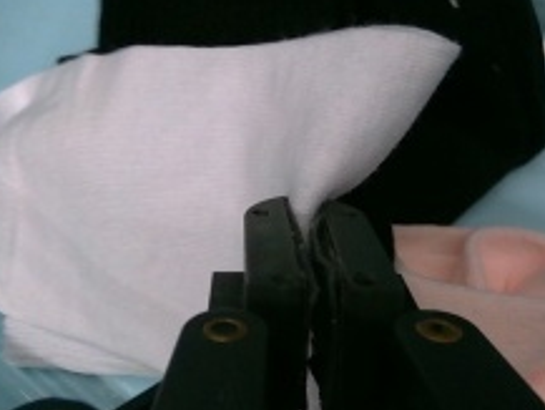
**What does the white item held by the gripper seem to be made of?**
It seems to be made of a soft, knitted fabric.

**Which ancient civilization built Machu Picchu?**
Machu Picchu was built by the Inca.

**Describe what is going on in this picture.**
A dark two-jawed gripper is pinching the edge of a piece of white fabric. Black fabric lies behind it and some pink material is off to the right. Everything seems to be resting on a light blue surface.

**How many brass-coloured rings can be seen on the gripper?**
Two

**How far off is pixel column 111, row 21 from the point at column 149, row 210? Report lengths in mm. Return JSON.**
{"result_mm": 64}

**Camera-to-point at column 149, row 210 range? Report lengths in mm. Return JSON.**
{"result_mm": 129}

